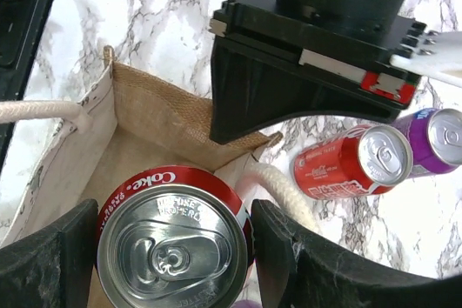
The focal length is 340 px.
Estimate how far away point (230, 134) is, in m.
0.229
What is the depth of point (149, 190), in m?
0.121
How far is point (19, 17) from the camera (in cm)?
36.5
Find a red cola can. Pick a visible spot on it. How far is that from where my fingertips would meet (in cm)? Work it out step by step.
Where the fingertips would meet: at (176, 205), depth ≈ 14.9 cm
Red cola can: at (174, 261), depth ≈ 11.9 cm
Ahead = object depth − fingertip depth = 11.9 − 14.9 = -3.0 cm
Right of the fingertips ≈ 0.1 cm
Down from the fingertips ≈ 1.6 cm
Total distance = √(ahead² + right² + down²) = √((-3.0)² + 0.1² + 1.6²) = 3.4 cm
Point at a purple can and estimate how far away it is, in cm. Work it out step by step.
Position in the image: (437, 133)
Edges: (426, 109), (446, 172)
Size in pixels = √((446 − 426)² + (172 − 109)²) = 66 px
True size ≈ 6.1 cm
Distance = focal length × true size ÷ size in pixels = 340 × 6.1 ÷ 66 = 31.4 cm
